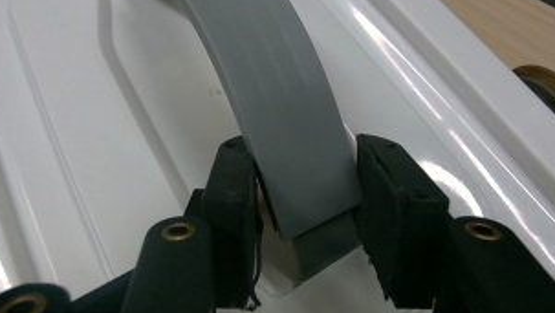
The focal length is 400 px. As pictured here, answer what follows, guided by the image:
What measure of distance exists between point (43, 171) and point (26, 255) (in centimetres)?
4.0

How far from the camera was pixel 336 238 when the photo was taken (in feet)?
0.332

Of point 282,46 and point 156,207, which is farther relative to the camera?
point 156,207

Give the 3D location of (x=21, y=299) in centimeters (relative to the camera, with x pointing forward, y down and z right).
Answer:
(5.8, 2.1, -3.8)

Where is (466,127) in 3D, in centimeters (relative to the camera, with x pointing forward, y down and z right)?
(20.4, -1.5, 9.7)

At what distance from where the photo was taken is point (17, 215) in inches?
6.69

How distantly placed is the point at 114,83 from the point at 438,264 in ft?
0.591

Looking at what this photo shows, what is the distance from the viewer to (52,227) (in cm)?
17.2

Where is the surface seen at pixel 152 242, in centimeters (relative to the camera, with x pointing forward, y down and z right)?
(6.7, 1.4, -2.1)

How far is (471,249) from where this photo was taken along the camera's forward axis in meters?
0.066

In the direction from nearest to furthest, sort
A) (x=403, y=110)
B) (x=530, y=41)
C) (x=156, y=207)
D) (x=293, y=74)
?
1. (x=293, y=74)
2. (x=156, y=207)
3. (x=403, y=110)
4. (x=530, y=41)

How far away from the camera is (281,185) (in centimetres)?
9.3

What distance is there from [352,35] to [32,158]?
17.8cm

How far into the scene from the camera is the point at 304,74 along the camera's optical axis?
10.0cm

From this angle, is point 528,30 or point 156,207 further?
point 528,30

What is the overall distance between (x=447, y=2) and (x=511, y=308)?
12.57 inches

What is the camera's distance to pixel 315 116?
99 millimetres

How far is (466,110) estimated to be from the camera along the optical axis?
0.207 meters

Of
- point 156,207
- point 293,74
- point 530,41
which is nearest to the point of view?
point 293,74

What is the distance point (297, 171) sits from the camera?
95mm

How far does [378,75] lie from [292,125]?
137 millimetres

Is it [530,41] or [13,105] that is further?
[530,41]

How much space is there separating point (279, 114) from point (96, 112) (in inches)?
5.42
